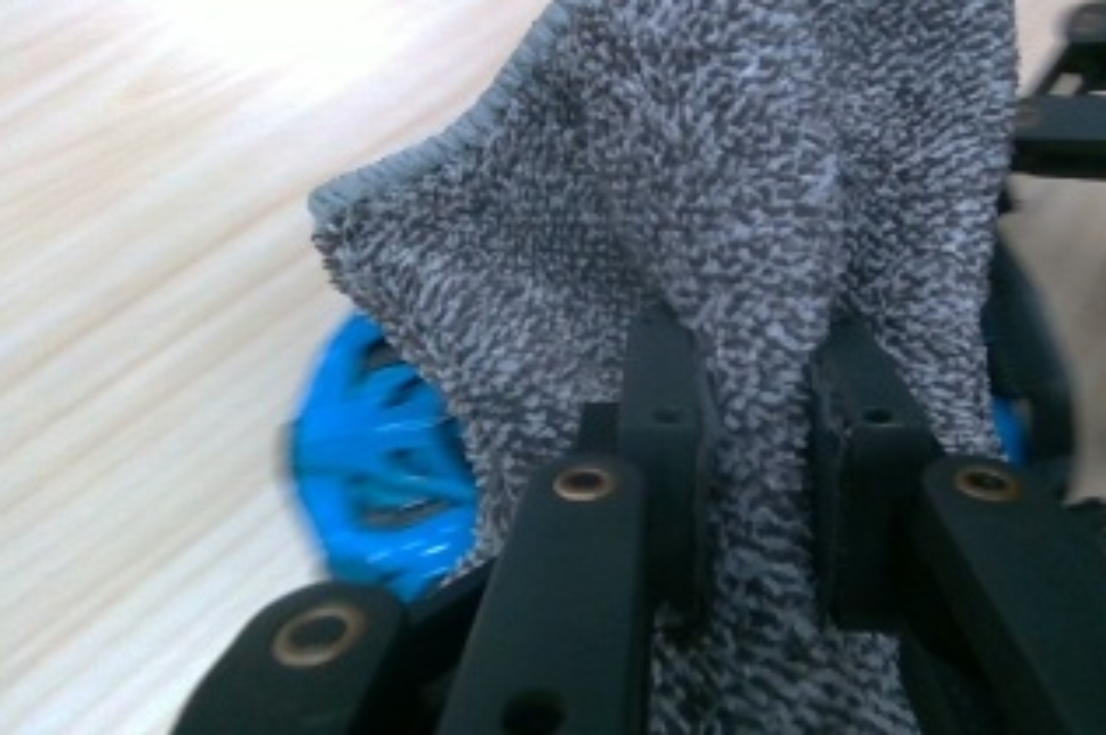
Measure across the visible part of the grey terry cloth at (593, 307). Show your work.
Real size ≈ 8.2 cm
Edges: (350, 295), (979, 326)
Apparent size = √((979 − 350)² + (326 − 295)²) = 630 px
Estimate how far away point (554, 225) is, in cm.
10.2
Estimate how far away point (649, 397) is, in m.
0.078
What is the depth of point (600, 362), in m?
0.101
